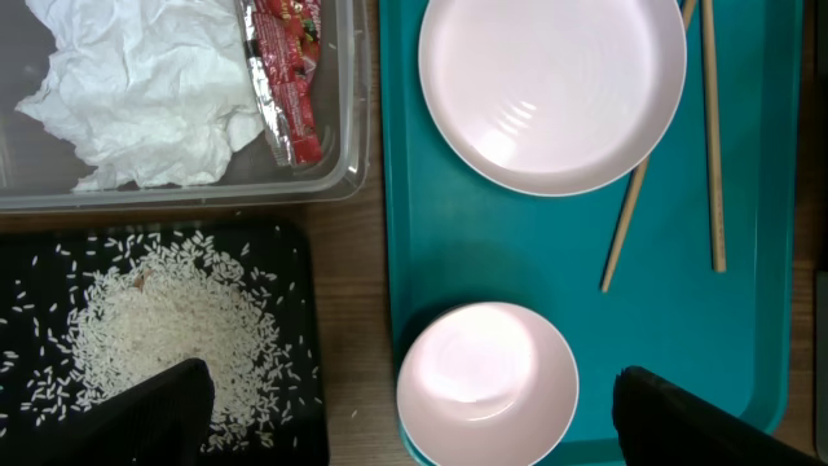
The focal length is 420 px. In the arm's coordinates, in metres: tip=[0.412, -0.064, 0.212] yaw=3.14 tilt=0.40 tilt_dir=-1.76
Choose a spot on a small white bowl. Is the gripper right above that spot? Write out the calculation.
Small white bowl: at (487, 383)
Where the gripper would land: (391, 264)
Gap right in the image ≈ 0.073 m
Gap up in the image ≈ -0.091 m
Image right, in the arm's axes = (cos(yaw), sin(yaw)) = (cos(3.14), sin(3.14)) = (-1.000, 0.002)
Image up, in the arm's axes = (-sin(yaw), cos(yaw)) = (-0.002, -1.000)
Move = gap right × image right + gap up × image up = 0.073 × (-1.000, 0.002) + (-0.091) × (-0.002, -1.000) = (-0.073, 0.091) m
Target = tip + move = (0.412, -0.064) + (-0.073, 0.091) = (0.339, 0.027) m
Distance to move = √((-0.073)² + 0.091²) = 0.117 m
Lined up (within 0.02 m)? 0.117 ≥ 0.02, so no
